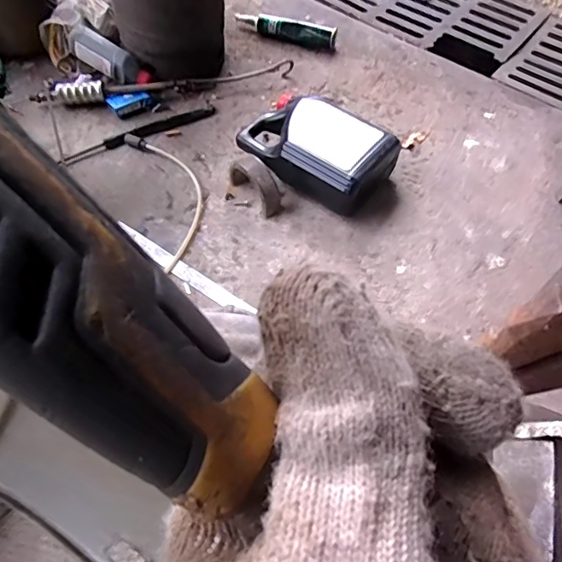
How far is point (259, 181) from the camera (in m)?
0.930
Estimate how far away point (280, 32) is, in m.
1.284
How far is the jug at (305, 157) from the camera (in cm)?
100.4
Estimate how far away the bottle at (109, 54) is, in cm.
113.5
